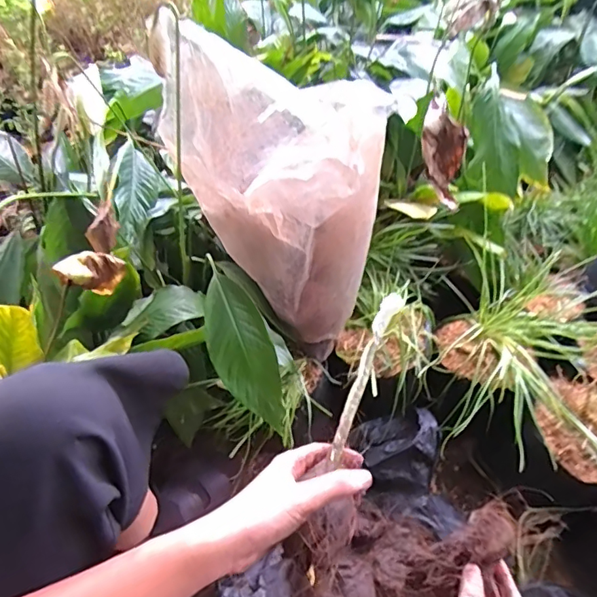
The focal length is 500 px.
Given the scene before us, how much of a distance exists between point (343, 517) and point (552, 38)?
3.710ft

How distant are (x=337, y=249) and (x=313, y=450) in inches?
10.44

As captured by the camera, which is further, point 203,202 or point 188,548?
point 203,202

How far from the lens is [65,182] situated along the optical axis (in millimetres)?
673

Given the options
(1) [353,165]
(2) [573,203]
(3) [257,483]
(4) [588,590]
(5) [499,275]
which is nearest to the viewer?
(3) [257,483]

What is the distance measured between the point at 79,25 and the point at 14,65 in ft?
0.85

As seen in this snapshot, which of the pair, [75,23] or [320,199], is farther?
[75,23]

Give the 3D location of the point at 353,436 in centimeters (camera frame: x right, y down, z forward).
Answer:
(8.5, 21.5, 78.7)

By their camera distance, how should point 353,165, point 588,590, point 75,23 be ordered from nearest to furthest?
point 353,165
point 588,590
point 75,23

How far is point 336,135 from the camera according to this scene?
19.10 inches

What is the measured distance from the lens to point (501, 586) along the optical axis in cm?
42.2

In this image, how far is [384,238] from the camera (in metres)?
0.80

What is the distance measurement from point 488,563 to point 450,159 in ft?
1.12

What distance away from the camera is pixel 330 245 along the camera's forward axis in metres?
0.60

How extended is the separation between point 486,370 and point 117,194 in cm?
57.7

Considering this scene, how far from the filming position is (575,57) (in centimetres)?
115.4

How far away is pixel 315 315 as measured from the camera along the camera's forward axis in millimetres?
668

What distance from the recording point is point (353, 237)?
601 mm

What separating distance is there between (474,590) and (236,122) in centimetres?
56.8

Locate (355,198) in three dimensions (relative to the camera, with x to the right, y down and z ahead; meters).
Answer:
(0.065, -0.114, 0.566)

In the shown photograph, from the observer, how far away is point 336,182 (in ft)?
1.54

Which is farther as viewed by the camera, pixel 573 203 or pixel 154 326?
pixel 573 203

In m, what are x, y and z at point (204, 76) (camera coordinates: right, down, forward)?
(-0.109, -0.258, 0.578)
